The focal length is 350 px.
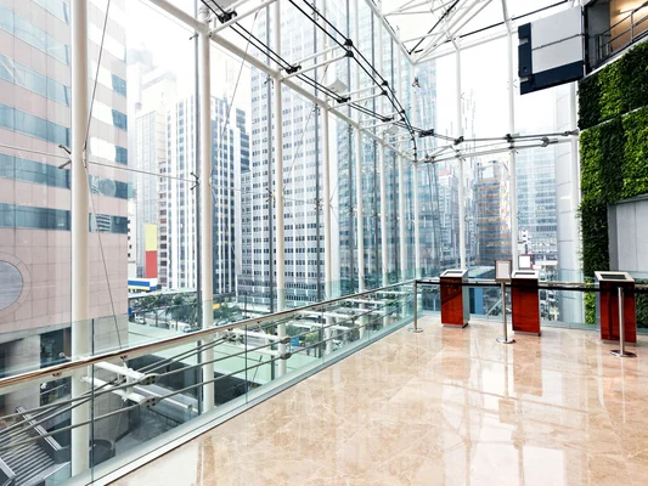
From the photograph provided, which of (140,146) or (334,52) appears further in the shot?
(334,52)

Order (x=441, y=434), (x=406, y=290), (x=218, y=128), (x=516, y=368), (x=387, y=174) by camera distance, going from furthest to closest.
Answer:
(x=387, y=174) → (x=406, y=290) → (x=218, y=128) → (x=516, y=368) → (x=441, y=434)

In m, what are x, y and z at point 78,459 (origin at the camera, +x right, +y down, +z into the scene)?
(-2.20, 1.94, 3.14)

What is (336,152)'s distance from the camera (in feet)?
27.6

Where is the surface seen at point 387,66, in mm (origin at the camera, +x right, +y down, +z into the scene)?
(1970, -5518, 11056)

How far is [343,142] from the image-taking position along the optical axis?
8.83 m

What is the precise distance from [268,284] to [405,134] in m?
6.40

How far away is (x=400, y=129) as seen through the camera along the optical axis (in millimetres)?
10677

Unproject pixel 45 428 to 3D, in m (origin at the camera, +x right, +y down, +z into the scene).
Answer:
(-1.98, 1.32, 2.49)

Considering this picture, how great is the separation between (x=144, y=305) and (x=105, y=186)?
1493 millimetres

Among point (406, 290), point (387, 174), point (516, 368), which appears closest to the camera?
point (516, 368)

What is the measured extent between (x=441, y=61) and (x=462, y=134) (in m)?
2.87

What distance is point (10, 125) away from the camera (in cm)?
333

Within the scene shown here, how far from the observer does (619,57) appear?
8643 millimetres

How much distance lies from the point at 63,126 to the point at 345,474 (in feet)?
13.7

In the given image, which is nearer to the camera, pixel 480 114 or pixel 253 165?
pixel 253 165

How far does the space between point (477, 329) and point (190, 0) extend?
701 centimetres

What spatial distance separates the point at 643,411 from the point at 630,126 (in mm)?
7925

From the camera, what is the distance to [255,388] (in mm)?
3586

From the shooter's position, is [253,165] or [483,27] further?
[483,27]

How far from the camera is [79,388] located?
7.87ft

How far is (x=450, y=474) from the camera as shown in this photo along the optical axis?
2.31 meters

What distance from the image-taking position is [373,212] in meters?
9.94
